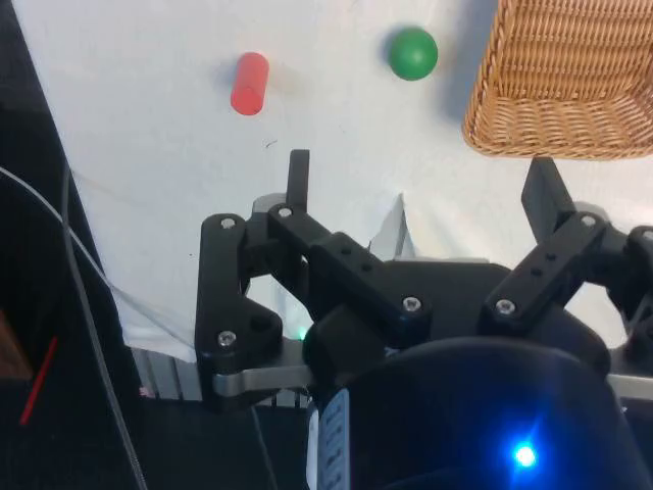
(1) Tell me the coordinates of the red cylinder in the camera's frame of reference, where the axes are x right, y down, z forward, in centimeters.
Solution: (-6.9, -15.0, 54.2)
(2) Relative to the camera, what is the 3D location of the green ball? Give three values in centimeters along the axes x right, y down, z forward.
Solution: (7.2, -17.2, 53.0)
